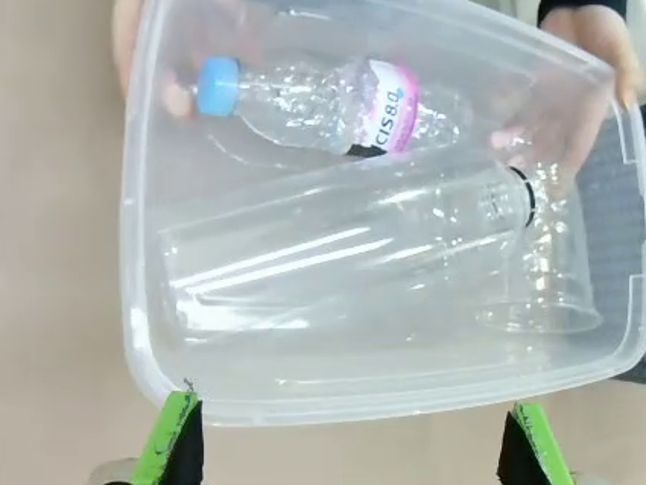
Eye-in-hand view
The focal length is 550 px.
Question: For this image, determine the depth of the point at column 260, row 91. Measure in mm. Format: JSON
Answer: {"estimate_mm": 300}

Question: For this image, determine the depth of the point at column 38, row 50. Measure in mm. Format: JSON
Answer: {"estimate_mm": 363}

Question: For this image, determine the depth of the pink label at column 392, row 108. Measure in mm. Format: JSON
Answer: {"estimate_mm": 306}

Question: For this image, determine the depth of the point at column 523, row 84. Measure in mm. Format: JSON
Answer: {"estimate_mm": 336}

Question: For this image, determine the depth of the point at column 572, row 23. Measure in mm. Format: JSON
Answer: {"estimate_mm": 370}

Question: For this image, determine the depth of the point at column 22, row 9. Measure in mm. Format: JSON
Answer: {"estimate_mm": 358}

